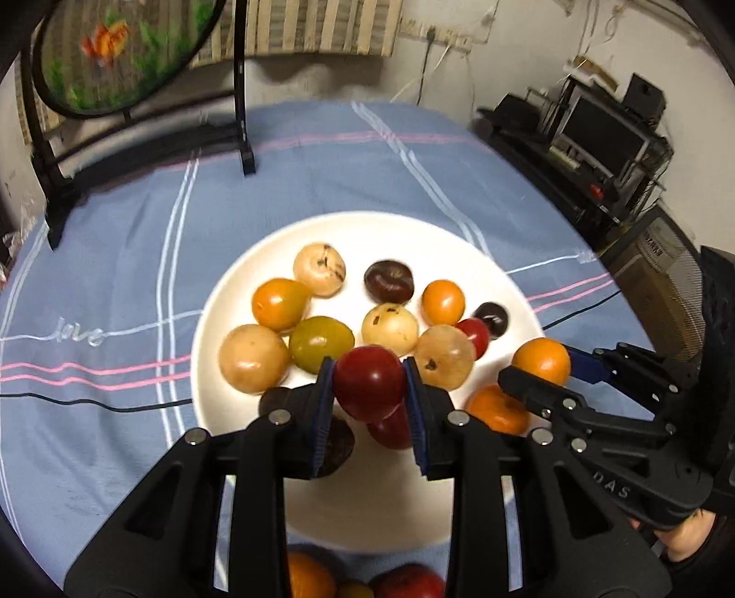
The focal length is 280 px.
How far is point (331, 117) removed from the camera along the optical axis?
1.412ft

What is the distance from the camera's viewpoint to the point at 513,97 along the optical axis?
84.3 centimetres

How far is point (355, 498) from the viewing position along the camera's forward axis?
13.6cm

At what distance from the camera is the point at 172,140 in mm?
286

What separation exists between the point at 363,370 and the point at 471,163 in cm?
40.6

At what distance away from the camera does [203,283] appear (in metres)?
0.215

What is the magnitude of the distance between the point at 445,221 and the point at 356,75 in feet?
2.925

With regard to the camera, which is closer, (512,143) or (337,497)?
(337,497)

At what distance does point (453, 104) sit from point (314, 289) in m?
1.215

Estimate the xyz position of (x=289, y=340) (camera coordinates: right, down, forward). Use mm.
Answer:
(-49, 30, 170)

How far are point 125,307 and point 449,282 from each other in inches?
11.15

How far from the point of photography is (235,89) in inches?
10.90

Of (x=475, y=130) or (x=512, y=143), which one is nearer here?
(x=512, y=143)

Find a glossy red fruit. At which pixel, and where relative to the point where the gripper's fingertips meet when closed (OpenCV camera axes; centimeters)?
(370, 381), offset (0.1, -0.1, -2.7)

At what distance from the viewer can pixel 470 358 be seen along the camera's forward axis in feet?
0.544

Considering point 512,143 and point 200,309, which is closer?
point 200,309

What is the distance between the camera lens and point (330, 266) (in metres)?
0.205

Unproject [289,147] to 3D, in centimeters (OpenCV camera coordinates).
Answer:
(-11.4, -21.1, 36.4)
